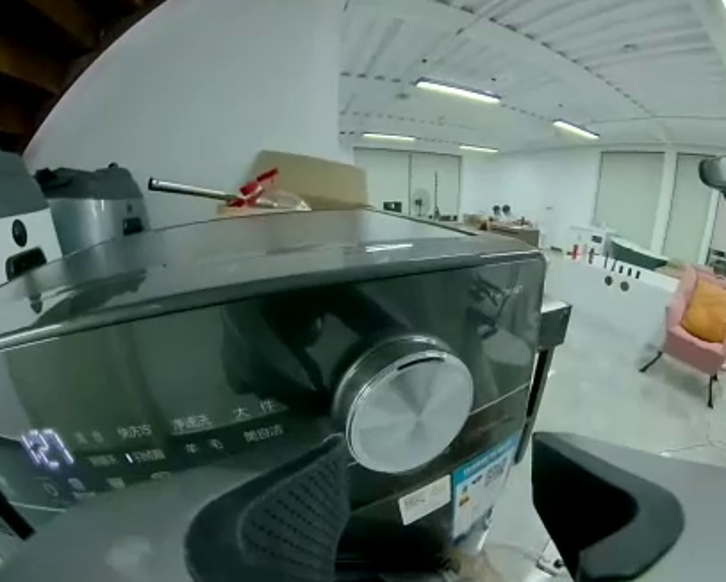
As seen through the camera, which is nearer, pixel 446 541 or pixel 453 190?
pixel 446 541

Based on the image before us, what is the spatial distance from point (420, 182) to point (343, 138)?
1.759m

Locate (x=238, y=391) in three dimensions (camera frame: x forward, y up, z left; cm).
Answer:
(10.0, -3.7, 4.9)

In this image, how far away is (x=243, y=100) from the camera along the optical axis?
3.982ft

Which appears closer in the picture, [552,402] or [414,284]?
[414,284]

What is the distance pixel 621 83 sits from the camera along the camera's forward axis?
173.2cm

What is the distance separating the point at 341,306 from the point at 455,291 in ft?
0.176

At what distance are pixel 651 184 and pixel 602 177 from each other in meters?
1.014

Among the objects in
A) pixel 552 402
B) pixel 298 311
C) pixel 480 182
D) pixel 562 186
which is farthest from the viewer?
pixel 480 182

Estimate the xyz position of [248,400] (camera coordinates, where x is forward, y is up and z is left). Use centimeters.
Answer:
(10.2, -4.1, 4.6)

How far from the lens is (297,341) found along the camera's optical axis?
103 mm

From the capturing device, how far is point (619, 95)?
6.508 ft

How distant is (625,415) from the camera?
3.277 ft

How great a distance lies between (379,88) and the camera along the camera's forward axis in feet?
11.507

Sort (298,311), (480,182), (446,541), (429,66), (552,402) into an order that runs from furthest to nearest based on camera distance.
(480,182) > (429,66) > (552,402) > (446,541) > (298,311)

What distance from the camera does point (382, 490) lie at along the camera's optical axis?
0.133m

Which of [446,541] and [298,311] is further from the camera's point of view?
[446,541]

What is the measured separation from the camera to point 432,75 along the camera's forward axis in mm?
2938

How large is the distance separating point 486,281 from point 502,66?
373.1 cm

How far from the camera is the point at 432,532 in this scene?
0.530ft

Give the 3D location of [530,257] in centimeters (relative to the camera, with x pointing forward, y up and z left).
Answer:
(13.3, 2.0, -9.4)

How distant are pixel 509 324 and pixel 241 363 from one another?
0.439 feet

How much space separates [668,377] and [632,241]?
13.117 ft
